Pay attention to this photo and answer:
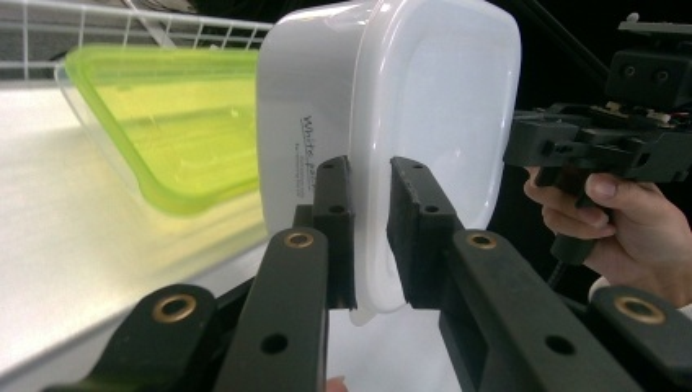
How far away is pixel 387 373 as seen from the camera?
419mm

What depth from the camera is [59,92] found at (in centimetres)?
21.7

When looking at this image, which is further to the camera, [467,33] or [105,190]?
[105,190]

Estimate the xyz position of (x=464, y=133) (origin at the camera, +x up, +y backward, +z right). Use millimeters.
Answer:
(32, -177, 59)

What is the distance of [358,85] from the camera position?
0.346 ft

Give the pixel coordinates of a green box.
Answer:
(164, 123)

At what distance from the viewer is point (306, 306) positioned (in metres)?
0.05

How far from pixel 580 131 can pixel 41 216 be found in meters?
0.29

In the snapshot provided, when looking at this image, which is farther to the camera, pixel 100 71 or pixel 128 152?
pixel 100 71

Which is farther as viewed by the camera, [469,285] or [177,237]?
[177,237]

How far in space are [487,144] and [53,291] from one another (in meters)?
0.22

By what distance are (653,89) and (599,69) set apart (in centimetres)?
101.3

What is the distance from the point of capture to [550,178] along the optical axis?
0.25m

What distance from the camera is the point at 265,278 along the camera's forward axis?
0.06m

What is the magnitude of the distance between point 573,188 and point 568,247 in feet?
0.17

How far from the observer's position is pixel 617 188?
20.8cm

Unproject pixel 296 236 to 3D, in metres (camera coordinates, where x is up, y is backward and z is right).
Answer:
(-0.008, -0.073, -0.010)

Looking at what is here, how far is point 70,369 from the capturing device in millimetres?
144
